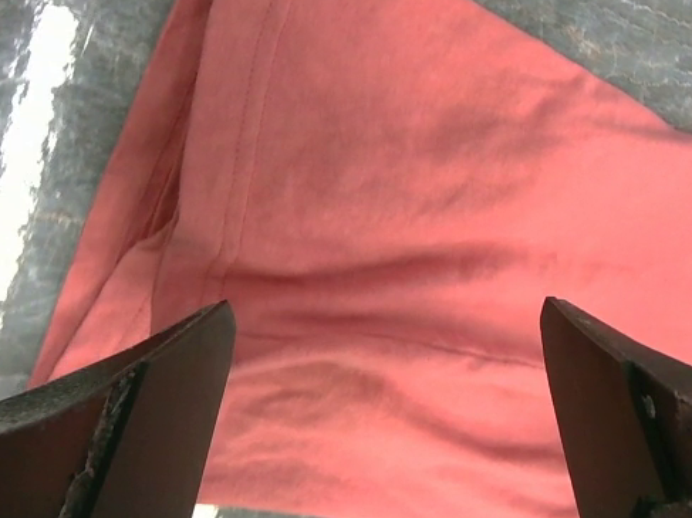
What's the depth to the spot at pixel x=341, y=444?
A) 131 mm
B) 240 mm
B
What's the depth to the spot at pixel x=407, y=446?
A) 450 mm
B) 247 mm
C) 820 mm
B
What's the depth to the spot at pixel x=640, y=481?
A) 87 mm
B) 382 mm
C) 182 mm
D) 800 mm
A
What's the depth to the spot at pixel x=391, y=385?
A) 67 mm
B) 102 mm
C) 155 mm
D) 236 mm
D
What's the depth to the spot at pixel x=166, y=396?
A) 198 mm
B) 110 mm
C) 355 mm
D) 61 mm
B
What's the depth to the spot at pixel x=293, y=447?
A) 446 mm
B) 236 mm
B
